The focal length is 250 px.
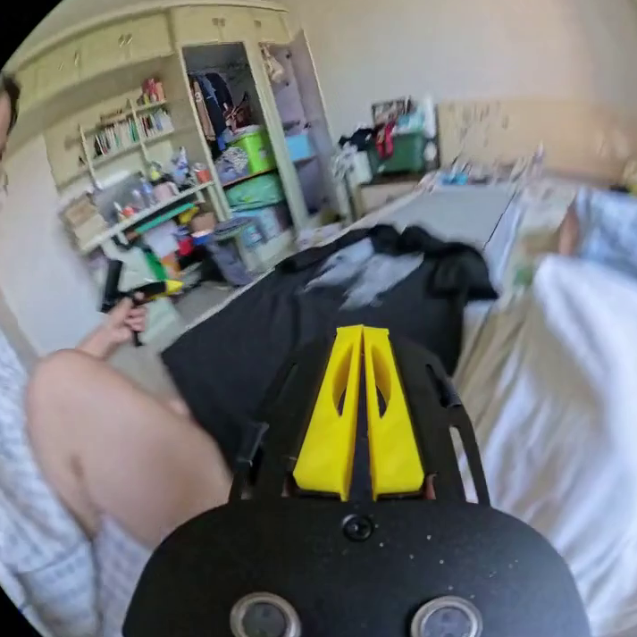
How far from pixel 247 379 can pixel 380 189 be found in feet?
7.436

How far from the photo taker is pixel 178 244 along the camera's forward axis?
2.592m

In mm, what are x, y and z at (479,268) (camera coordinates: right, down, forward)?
(381, -128, 520)

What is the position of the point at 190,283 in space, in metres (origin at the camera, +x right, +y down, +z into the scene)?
(-1.613, -0.446, 3.006)

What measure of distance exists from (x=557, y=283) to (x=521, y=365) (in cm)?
15.2

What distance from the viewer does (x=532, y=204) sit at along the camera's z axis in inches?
37.45

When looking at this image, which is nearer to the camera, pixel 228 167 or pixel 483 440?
pixel 483 440

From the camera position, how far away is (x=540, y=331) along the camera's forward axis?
248 mm

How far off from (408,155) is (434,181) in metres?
0.525

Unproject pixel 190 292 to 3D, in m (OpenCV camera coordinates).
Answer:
(-1.591, -0.332, 2.971)

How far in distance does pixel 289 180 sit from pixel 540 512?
326.2 cm

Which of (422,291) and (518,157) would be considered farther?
(518,157)

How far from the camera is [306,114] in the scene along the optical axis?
110.22 inches

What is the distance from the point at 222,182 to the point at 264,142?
0.719 metres

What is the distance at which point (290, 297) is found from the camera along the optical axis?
0.684m

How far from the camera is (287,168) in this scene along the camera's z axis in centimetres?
271.0

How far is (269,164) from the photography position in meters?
2.702

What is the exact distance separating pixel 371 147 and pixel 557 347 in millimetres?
2694

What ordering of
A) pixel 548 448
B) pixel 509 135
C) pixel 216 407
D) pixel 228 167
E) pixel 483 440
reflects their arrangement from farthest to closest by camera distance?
pixel 228 167 > pixel 509 135 > pixel 216 407 > pixel 483 440 > pixel 548 448

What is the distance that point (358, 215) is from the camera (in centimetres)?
262.2

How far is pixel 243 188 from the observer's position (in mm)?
2633

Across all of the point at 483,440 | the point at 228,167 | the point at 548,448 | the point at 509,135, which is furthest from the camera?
the point at 228,167

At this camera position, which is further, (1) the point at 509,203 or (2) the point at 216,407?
(1) the point at 509,203
